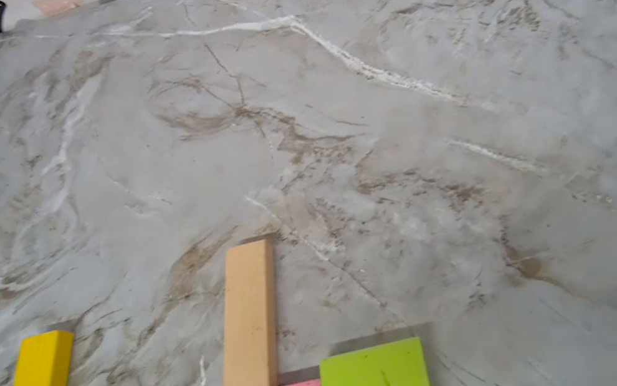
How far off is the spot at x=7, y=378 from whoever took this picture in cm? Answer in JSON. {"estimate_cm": 33.1}
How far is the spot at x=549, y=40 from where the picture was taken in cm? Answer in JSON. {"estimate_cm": 29.9}
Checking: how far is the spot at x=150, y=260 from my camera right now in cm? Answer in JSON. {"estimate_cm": 33.5}
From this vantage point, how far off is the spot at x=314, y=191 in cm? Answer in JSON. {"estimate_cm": 31.2}
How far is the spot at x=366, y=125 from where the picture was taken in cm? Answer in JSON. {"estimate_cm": 32.3}
